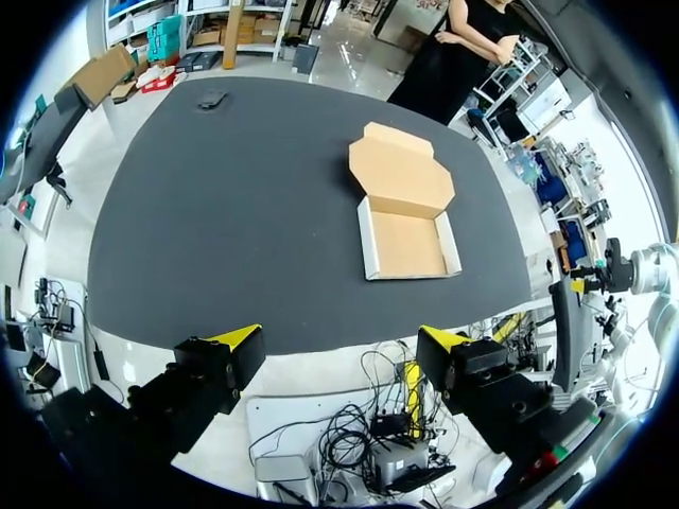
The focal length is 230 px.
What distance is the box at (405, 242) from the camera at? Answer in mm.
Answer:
428
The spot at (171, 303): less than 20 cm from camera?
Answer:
no
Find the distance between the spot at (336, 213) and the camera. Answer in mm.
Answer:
401
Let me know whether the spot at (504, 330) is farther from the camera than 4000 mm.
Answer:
no
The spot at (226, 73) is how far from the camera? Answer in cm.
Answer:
148.4
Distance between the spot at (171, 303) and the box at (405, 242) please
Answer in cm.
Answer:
42.7
